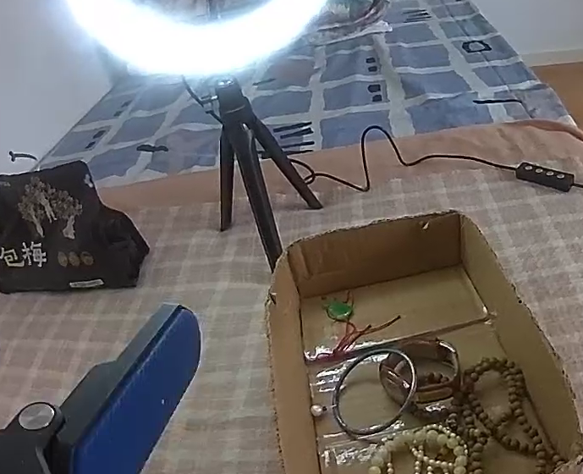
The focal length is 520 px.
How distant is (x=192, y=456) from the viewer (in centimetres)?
37.4

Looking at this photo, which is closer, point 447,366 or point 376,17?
point 447,366

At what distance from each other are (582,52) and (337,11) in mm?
1028

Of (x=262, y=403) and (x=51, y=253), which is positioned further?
(x=51, y=253)

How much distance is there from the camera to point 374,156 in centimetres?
67.8

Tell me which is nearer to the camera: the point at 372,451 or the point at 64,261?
the point at 372,451

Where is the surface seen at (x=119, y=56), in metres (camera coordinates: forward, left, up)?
(0.432, 0.161, 0.153)

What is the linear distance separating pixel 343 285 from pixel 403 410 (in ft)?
0.52

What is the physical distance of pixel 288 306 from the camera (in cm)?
43.8

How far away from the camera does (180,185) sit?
72.8cm

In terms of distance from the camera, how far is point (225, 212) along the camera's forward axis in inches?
24.02

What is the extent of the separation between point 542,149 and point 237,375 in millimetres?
461

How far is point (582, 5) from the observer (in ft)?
4.83

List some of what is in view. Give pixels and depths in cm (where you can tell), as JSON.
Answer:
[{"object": "brown bead string", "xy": [505, 415]}, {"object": "metal bangle", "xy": [373, 394]}, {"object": "black tripod", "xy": [246, 168], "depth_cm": 50.3}, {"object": "shallow cardboard box", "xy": [556, 382], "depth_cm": 28.7}]

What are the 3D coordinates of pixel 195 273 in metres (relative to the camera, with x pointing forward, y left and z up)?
(0.559, 0.105, -0.041)

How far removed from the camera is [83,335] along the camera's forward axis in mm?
514

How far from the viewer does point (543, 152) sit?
59.0 cm

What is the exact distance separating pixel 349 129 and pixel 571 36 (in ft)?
4.21
